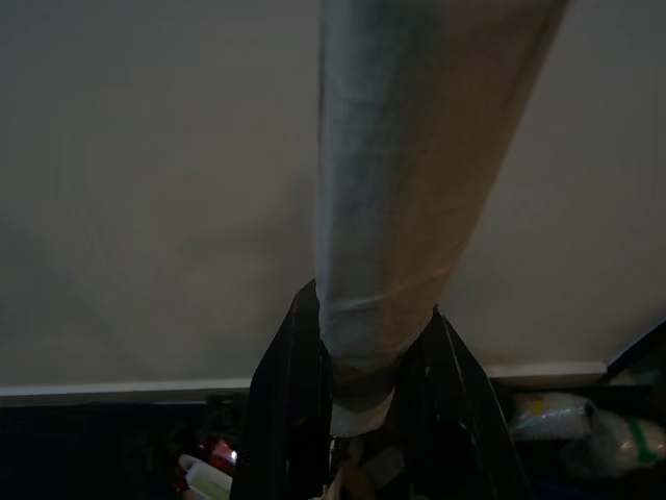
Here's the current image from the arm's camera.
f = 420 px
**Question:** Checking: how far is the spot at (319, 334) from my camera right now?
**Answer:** 7.2 cm

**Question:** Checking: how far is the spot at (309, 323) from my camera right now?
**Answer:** 7.4 cm

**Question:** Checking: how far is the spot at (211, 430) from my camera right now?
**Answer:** 56.7 cm

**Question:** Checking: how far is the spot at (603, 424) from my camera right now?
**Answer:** 55.5 cm

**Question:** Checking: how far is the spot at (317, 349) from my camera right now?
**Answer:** 6.9 cm

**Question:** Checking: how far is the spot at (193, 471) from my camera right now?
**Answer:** 54.7 cm

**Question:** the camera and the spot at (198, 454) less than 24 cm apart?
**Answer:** No

